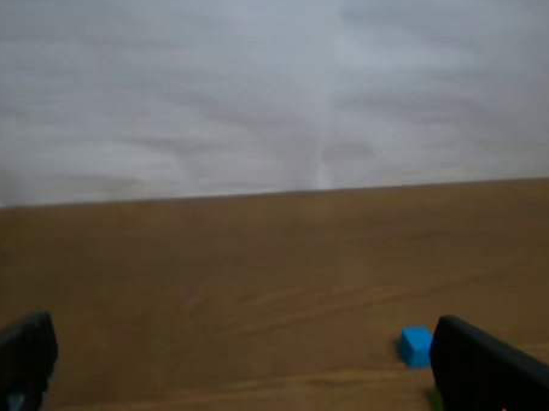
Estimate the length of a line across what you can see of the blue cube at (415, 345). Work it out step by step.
Physical span ≈ 3.9 cm
Opposite edges: (415, 327), (415, 368)
Span in the image = 368 - 327 = 41 px
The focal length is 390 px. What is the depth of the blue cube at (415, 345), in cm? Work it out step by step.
Distance from the camera = focal length * physical span / span in the image = 390 * 3.9 / 41 = 37.1 cm
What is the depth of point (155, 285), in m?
0.497
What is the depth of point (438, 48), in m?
0.645
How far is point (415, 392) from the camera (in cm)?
36.7
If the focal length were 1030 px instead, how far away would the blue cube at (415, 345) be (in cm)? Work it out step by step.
Distance from the camera = focal length * physical span / span in the image = 1030 * 3.9 / 41 = 98.0 cm
